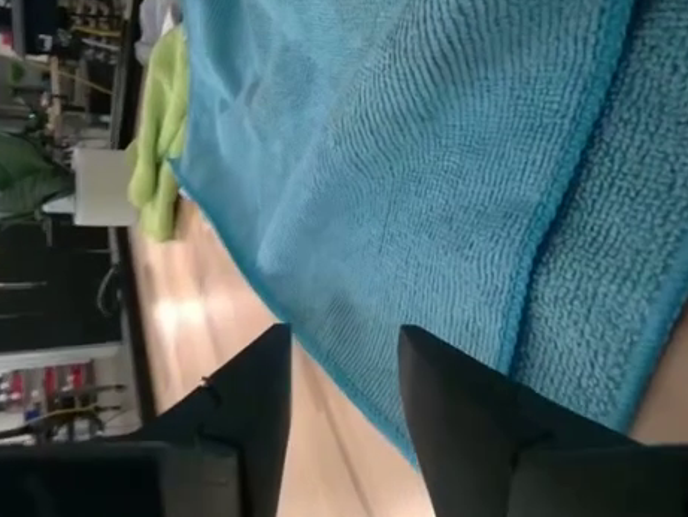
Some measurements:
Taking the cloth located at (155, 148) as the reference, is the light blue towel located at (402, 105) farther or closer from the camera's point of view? Closer.
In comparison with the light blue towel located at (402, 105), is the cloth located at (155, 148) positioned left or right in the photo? Left.
